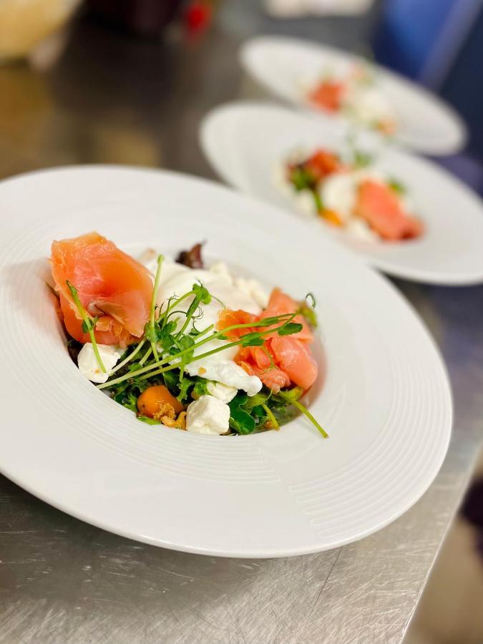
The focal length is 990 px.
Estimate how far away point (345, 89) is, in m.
1.04
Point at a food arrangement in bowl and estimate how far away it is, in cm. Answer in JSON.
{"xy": [183, 338], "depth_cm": 50.3}
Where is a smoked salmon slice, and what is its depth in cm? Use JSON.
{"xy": [101, 288], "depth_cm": 51.1}
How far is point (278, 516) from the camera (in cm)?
44.4
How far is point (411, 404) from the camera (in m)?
0.54
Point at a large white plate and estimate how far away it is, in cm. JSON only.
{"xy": [315, 59], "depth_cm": 110.9}
